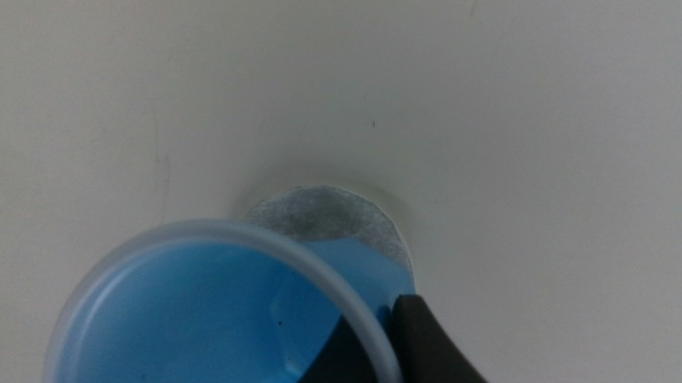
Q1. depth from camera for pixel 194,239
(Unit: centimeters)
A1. 25.4 cm

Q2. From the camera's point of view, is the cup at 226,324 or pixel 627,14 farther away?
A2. pixel 627,14

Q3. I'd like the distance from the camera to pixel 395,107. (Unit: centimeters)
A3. 23.5 cm

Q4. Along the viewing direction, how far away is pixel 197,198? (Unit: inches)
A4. 10.2 in

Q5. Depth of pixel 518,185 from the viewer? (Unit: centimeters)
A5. 22.5 cm

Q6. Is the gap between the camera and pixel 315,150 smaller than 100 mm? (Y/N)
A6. N

